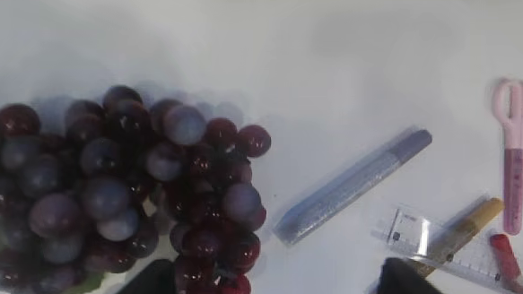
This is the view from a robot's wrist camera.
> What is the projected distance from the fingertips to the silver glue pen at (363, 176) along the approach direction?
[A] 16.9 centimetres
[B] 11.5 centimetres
[A] 16.9 centimetres
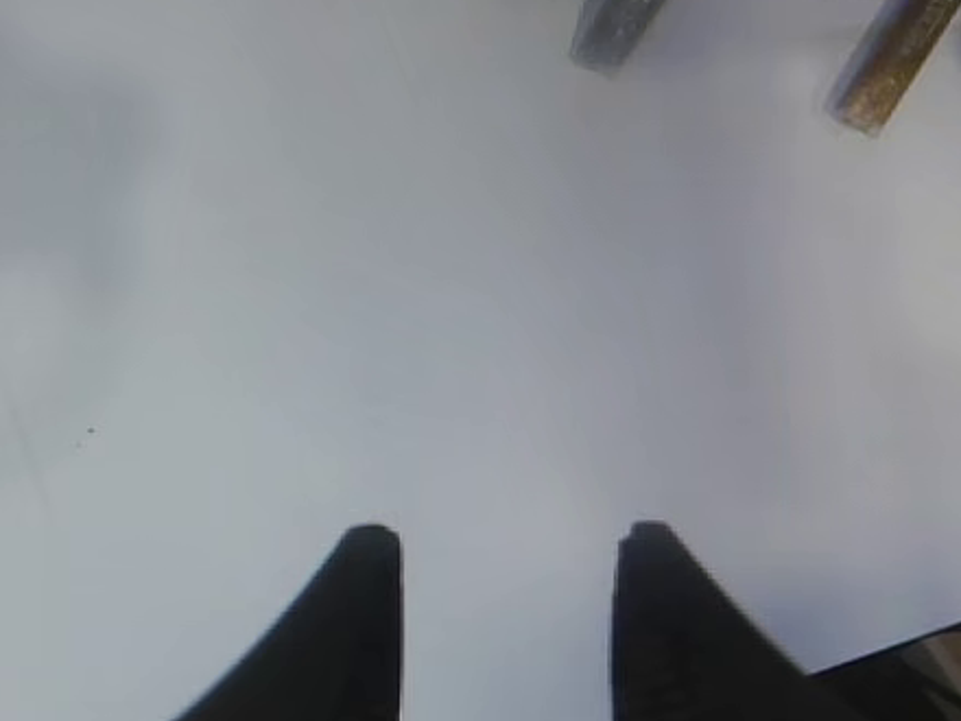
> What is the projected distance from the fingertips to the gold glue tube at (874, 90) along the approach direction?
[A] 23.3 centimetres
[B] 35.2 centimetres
[A] 23.3 centimetres
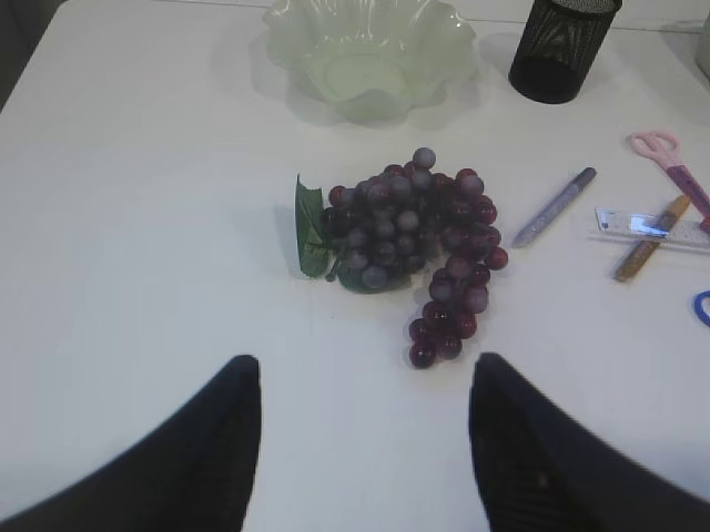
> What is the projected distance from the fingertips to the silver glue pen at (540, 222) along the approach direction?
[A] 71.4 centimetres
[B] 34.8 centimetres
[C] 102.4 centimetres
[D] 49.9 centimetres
[B] 34.8 centimetres
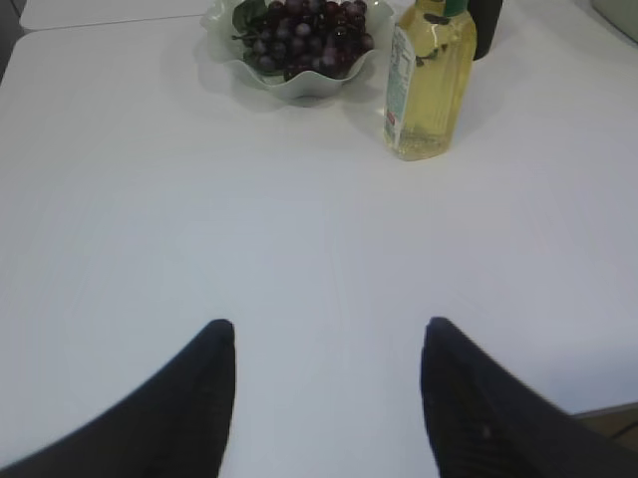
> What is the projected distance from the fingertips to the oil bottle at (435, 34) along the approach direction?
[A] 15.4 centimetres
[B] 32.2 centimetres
[B] 32.2 centimetres
